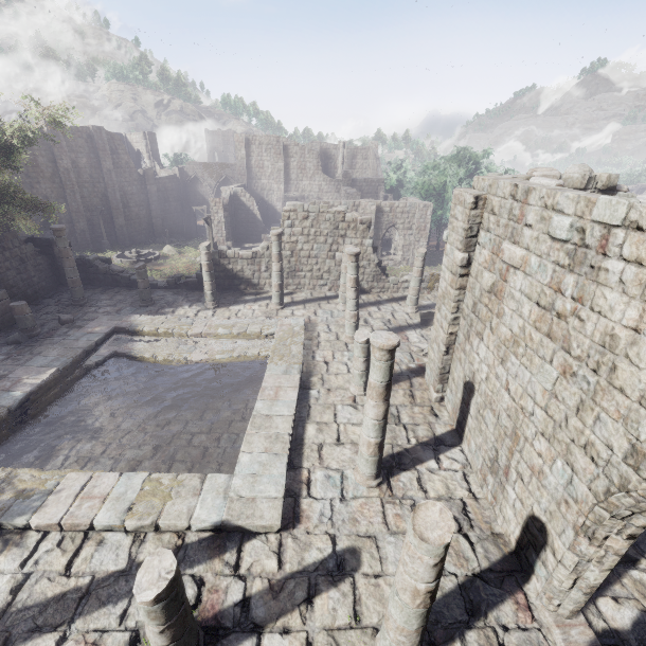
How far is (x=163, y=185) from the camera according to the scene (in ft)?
143

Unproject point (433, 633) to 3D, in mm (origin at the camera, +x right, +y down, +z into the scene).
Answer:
(1865, 5229, 5744)

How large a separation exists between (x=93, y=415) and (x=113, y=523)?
4730 mm

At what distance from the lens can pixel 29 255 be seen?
1737cm

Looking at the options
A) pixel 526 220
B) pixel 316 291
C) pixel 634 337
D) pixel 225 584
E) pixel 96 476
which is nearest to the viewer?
pixel 634 337

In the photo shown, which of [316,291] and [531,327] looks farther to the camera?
[316,291]

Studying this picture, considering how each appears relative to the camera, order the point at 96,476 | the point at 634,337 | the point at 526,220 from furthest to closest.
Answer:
the point at 96,476 → the point at 526,220 → the point at 634,337

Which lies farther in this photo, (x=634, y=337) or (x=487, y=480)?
(x=487, y=480)

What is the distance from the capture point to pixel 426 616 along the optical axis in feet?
14.8

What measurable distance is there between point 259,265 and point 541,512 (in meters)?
16.7

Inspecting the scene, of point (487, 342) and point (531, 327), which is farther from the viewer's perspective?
point (487, 342)

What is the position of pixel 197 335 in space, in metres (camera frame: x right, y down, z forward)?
(-5.49, 0.52, 14.83)

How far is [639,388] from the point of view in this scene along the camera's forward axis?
14.6ft

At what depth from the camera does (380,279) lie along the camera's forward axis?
19903 millimetres

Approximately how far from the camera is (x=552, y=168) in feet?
28.1

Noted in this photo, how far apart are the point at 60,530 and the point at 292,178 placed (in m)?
46.6

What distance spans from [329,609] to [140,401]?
27.6 feet

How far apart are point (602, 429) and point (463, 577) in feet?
13.0

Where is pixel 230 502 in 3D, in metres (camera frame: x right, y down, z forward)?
(-2.03, 3.92, 7.45)

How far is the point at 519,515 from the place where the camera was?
6910 mm

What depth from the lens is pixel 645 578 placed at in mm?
6660

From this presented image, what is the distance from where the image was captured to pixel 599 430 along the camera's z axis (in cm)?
503

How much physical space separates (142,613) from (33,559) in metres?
3.89
